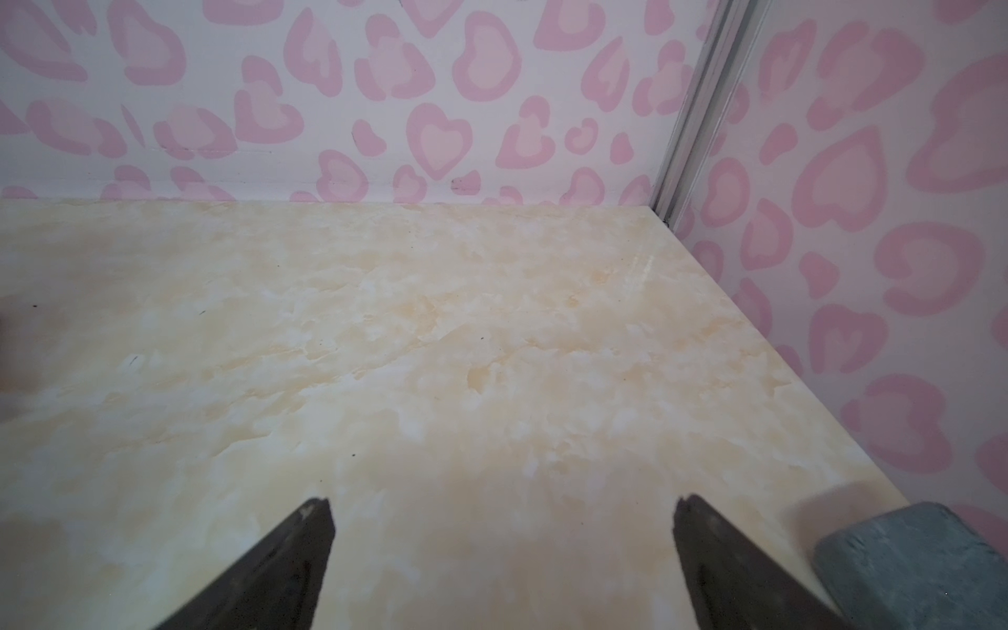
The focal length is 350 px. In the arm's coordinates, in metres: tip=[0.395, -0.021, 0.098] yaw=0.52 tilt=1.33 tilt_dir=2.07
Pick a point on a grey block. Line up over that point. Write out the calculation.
Grey block: pixel (916, 562)
Spot straight below the gripper: (490, 611)
Offset right in the picture: about 0.180 m
Offset up in the picture: about 0.013 m
Picture right, in the arm's axes = (cos(yaw), sin(yaw)) = (cos(0.52), sin(0.52)) = (0.868, 0.497)
Picture up, in the arm's axes = (-sin(yaw), cos(yaw)) = (-0.497, 0.868)
Move = offset right * picture right + offset up * picture up = 0.180 * (0.868, 0.497) + 0.013 * (-0.497, 0.868) = (0.150, 0.101) m
Target = tip + move = (0.395, -0.021) + (0.150, 0.101) = (0.545, 0.080) m
Length of the move = sqrt(0.150^2 + 0.101^2) = 0.181 m
Lined up before moving (within 0.02 m)? 0.181 >= 0.02, so no
